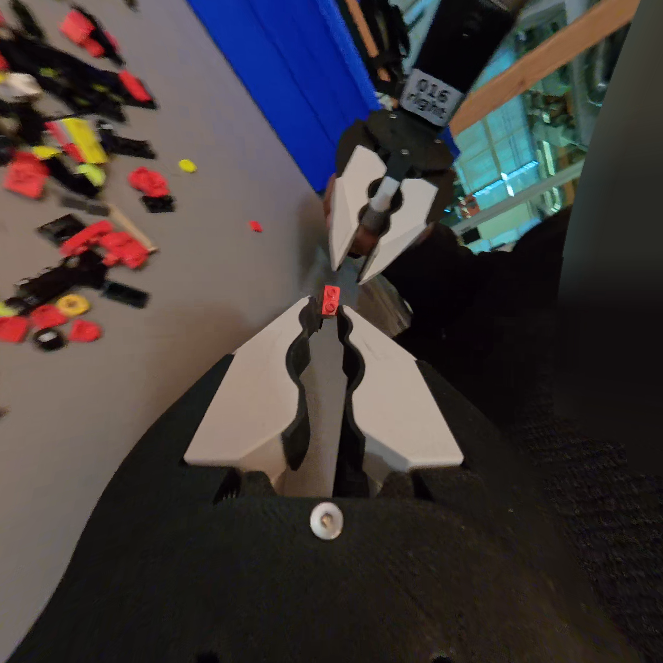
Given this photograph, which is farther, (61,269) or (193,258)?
(193,258)

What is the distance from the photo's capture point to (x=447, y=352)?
0.28 meters

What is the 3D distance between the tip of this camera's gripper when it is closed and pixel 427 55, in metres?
0.18

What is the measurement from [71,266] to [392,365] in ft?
0.42

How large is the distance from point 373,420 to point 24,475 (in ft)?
0.34

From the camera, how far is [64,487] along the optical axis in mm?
88

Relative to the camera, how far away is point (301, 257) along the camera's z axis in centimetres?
27.0

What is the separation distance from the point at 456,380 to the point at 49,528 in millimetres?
251

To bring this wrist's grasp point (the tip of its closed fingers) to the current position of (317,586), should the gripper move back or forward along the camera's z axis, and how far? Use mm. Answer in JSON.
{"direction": "back", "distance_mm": 110}

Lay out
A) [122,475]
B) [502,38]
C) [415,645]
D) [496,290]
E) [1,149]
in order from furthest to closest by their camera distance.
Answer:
1. [496,290]
2. [502,38]
3. [1,149]
4. [122,475]
5. [415,645]

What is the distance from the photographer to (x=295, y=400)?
0.08 m

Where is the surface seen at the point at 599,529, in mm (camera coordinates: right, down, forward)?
(128, 95, 133)

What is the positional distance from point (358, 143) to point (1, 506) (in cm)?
24.7

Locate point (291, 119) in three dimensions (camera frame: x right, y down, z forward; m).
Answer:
(-0.043, -0.232, 0.305)

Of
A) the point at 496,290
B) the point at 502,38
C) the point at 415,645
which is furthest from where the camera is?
the point at 496,290

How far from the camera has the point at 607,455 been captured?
5.76 inches

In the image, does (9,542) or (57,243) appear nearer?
(9,542)

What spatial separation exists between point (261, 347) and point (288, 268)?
6.12 inches

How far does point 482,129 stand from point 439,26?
20.823ft

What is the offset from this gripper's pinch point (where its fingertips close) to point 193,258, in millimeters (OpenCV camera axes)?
(-81, -28, 9)

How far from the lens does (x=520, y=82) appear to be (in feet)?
6.66

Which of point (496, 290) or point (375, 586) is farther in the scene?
point (496, 290)

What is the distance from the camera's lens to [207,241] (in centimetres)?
17.6

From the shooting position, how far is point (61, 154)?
0.398 ft

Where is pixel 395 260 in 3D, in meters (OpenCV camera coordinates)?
(0.080, -0.089, 0.349)

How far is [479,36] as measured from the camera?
0.16 m

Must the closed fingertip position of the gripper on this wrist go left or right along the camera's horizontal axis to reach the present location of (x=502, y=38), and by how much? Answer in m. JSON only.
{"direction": "right", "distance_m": 0.099}
